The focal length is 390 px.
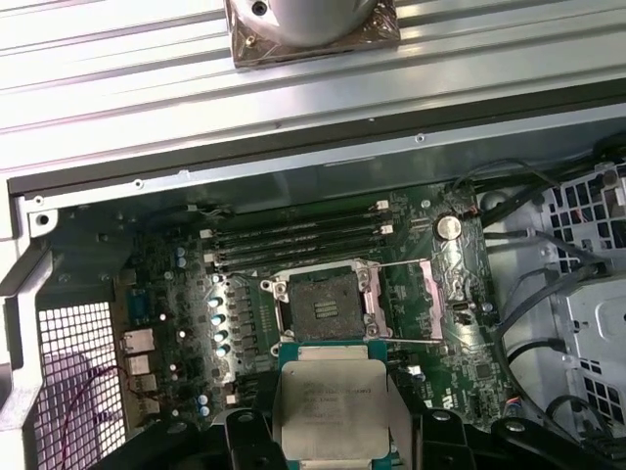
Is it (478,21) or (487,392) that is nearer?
(487,392)

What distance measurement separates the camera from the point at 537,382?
13.09 inches

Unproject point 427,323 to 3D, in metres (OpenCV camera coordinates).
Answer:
(0.098, 0.071, 0.325)

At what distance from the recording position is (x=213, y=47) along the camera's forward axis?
371mm

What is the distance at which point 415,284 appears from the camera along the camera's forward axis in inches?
12.91

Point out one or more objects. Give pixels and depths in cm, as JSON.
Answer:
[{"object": "cpu cover", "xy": [432, 300], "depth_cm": 32.6}, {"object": "green board", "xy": [474, 344], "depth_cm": 32.3}]

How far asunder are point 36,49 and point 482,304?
476 millimetres

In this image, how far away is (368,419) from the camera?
0.153 m

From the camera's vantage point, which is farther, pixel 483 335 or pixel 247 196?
pixel 483 335

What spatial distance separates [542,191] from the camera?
0.334 meters

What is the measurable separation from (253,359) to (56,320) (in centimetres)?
15.0

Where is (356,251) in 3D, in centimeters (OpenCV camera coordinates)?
(3.9, 1.0, 32.9)

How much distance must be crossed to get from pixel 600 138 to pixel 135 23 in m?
0.415

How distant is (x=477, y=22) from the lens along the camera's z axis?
364mm

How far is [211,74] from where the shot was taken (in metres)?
0.368

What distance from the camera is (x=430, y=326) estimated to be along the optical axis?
1.066 feet

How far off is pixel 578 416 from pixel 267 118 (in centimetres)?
37.9

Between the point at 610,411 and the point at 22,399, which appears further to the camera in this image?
the point at 610,411
